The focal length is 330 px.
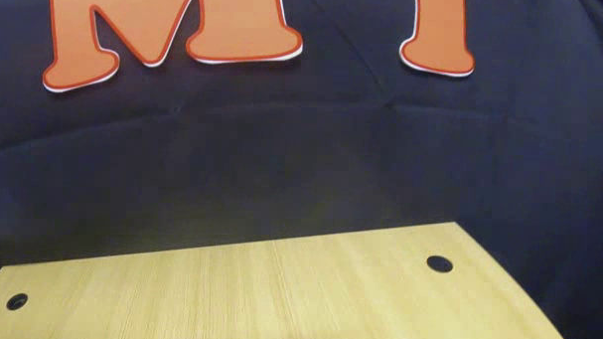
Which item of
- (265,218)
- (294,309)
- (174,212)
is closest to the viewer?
(294,309)

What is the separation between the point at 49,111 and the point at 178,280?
37.4 centimetres

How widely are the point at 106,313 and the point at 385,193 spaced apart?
526 mm

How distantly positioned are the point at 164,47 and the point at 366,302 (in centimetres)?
49.3

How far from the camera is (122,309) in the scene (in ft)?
1.275

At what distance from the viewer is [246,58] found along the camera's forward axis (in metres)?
0.398

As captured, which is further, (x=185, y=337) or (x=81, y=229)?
(x=81, y=229)

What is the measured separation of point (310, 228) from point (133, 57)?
1.411 ft

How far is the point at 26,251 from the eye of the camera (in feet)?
1.430

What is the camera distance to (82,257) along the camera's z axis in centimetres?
48.7

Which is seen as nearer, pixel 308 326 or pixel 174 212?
pixel 308 326

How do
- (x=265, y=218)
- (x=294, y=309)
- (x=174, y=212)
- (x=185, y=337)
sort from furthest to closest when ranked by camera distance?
(x=265, y=218)
(x=174, y=212)
(x=294, y=309)
(x=185, y=337)

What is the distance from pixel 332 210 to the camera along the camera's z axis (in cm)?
56.0

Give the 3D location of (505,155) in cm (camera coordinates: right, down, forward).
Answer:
(42.4, -6.7, 57.5)

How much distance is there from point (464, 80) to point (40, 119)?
0.659 meters

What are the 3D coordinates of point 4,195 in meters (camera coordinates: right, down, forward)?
(-0.498, 0.006, 0.375)

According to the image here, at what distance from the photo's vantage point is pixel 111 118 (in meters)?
0.389

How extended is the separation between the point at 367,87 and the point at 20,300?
71.7 centimetres

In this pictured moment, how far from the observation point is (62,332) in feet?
1.056

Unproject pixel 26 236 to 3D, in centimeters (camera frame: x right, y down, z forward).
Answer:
(-50.7, 10.3, 42.3)

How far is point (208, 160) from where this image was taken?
459mm

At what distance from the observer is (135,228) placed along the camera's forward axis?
1.592 ft

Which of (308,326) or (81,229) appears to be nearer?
(308,326)
